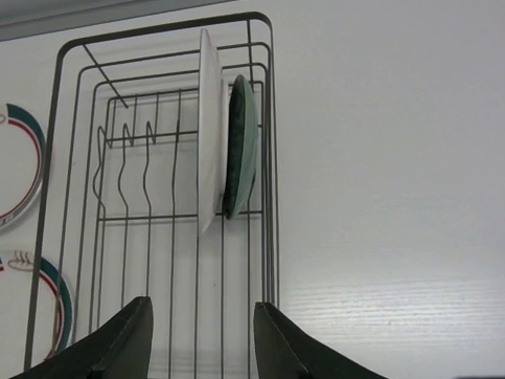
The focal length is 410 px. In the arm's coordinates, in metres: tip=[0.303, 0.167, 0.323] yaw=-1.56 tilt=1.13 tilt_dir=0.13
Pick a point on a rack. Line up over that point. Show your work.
Rack: pixel (269, 152)
Spot straight below the gripper: (279, 344)
Error right in the image: about 0.001 m
Error up in the image: about 0.229 m
Image right, in the arm's axes = (cos(yaw), sin(yaw)) = (cos(-1.56), sin(-1.56)) = (0.011, -1.000)
Image up, in the arm's axes = (-sin(yaw), cos(yaw)) = (1.000, 0.011)
Move = error right * image right + error up * image up = 0.001 * (0.011, -1.000) + 0.229 * (1.000, 0.011) = (0.229, 0.002) m
New position = tip + move = (0.303, 0.167) + (0.229, 0.002) = (0.532, 0.169) m
Length of the move = sqrt(0.229^2 + 0.002^2) = 0.229 m
Lined up to begin with (within 0.02 m)? 0.229 >= 0.02, so no
